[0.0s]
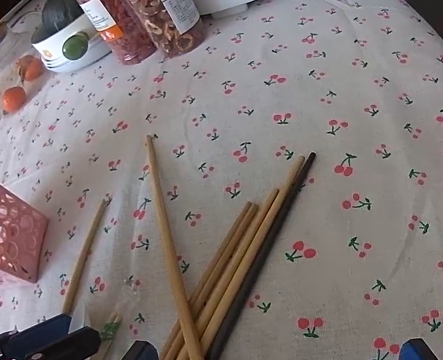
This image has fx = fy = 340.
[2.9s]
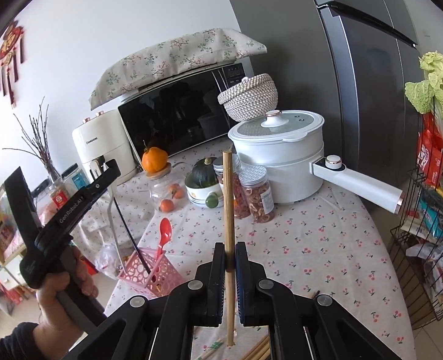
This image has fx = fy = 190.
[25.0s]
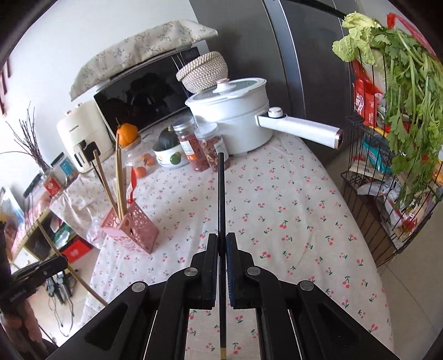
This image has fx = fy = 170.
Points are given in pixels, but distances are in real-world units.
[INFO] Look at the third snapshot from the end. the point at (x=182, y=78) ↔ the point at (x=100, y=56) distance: 16.7cm
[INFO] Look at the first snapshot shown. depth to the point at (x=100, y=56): 40.9cm
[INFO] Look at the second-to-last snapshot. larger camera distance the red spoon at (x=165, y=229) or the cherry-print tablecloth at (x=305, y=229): the cherry-print tablecloth
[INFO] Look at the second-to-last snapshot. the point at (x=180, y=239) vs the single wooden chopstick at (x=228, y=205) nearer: the single wooden chopstick at (x=228, y=205)
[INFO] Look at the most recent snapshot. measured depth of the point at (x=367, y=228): 35.0cm
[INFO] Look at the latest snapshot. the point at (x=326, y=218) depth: 25.7cm
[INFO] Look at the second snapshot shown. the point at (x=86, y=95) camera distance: 69.8cm
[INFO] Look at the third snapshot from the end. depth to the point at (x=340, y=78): 25.3cm
